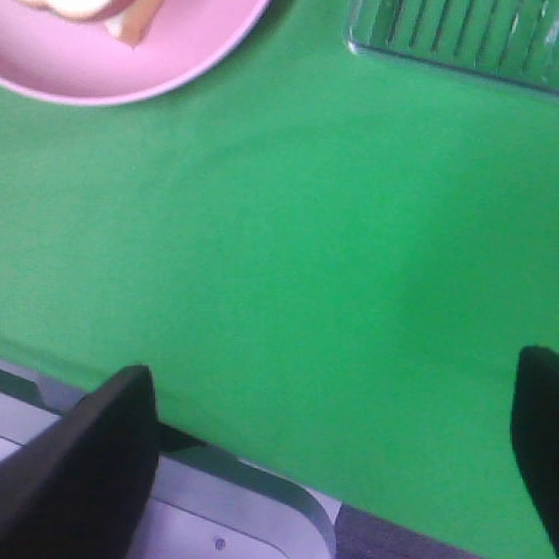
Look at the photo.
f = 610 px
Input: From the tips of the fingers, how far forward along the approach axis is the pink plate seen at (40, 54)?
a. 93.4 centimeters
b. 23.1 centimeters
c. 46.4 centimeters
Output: b
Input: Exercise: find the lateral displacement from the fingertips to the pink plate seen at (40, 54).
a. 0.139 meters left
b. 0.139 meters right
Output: a
